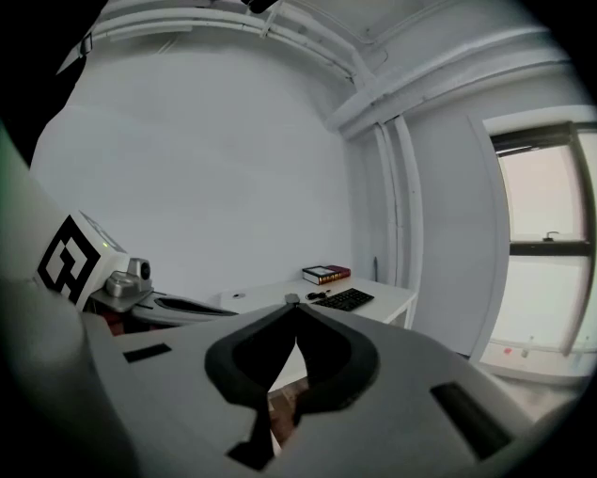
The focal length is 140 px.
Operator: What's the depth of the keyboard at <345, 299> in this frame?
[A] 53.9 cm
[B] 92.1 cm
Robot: [A]
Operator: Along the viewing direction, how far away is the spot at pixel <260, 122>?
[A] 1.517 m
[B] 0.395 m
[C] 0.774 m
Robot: [C]
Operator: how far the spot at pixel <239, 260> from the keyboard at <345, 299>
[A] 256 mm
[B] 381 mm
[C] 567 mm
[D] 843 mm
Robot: [C]
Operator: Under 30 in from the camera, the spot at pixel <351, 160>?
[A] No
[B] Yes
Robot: [A]
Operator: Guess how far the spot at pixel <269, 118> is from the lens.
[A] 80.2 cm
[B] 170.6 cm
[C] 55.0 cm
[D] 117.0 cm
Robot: [A]
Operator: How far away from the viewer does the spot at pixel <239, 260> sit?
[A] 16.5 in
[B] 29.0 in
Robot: [B]
